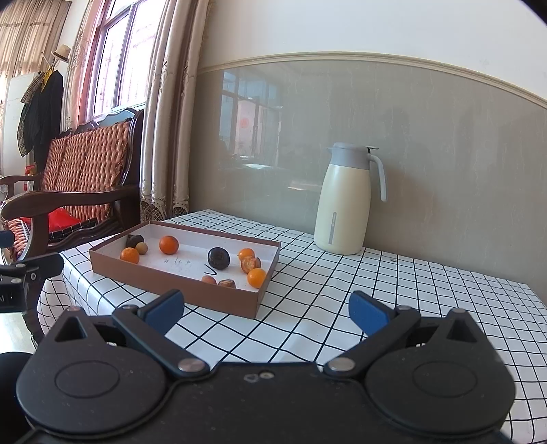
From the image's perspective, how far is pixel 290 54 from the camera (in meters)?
0.680

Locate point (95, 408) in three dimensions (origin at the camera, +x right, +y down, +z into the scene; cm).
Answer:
(-3.5, 3.6, 3.4)

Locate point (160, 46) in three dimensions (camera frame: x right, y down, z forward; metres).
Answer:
(-0.410, -0.712, 0.724)

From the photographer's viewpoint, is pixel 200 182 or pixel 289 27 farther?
pixel 200 182

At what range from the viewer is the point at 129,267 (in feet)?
1.239

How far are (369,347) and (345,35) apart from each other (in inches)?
33.86

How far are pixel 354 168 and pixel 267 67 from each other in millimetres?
479

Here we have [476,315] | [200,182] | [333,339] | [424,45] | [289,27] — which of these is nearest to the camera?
[333,339]

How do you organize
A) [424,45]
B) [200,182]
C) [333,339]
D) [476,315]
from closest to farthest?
[333,339] → [476,315] → [424,45] → [200,182]

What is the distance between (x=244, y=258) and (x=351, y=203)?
0.940 ft

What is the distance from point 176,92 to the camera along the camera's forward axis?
795mm

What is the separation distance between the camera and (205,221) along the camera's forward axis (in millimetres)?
782

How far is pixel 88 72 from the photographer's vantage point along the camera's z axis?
1.409 metres

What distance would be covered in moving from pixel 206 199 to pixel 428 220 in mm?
768

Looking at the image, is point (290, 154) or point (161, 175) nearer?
point (290, 154)

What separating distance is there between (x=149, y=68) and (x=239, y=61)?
0.380 metres

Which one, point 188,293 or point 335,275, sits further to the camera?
point 335,275

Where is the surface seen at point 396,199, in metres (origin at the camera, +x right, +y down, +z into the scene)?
(0.357, -0.090, 0.643)

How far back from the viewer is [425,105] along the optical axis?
1.768 ft

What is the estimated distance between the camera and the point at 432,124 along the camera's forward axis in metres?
0.543

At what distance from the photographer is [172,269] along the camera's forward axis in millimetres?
463

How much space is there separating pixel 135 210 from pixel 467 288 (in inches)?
45.39

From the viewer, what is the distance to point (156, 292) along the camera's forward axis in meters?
0.381
